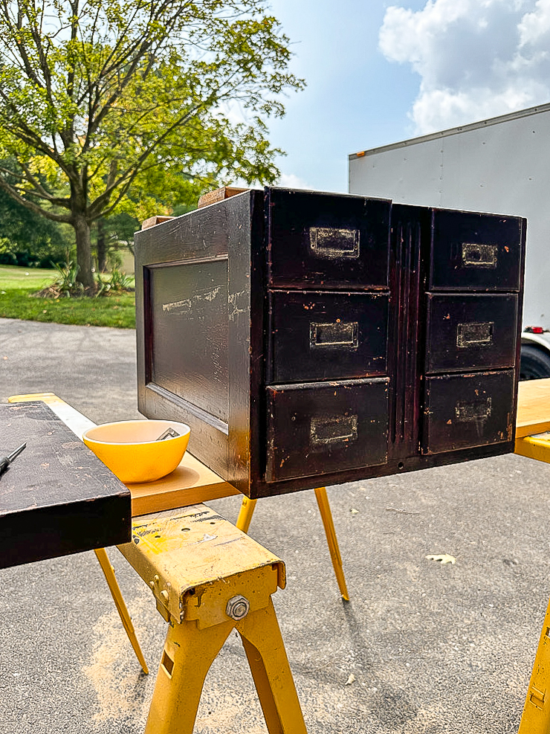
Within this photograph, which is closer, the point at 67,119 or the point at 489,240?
the point at 489,240

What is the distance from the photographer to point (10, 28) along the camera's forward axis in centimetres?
1173

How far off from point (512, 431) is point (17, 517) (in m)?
1.05

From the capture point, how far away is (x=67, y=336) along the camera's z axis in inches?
383

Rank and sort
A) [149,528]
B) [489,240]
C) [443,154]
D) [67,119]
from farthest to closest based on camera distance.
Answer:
[67,119] > [443,154] > [489,240] > [149,528]

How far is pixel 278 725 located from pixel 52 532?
444 mm

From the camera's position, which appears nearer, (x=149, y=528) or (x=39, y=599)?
(x=149, y=528)

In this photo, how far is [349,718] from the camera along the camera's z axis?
1.66m

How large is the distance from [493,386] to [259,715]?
1.17 metres

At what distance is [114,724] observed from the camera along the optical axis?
163 cm

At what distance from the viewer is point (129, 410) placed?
16.9 feet

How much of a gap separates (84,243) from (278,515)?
12.3 metres

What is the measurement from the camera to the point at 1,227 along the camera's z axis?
65.7ft

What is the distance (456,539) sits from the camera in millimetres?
2852

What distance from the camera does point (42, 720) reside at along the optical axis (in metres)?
1.65

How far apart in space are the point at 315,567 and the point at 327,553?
166mm

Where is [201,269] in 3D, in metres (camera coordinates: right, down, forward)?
(-0.14, -0.18, 1.10)

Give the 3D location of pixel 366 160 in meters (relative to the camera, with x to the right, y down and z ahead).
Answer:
(0.78, -1.76, 5.02)

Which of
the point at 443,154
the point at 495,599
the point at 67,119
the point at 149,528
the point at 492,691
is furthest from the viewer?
the point at 67,119

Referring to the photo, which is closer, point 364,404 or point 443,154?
point 364,404

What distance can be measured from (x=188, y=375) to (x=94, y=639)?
4.46 feet

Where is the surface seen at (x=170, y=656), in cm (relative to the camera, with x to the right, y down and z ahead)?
(-14, 38, 76)

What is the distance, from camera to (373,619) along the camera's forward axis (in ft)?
7.08
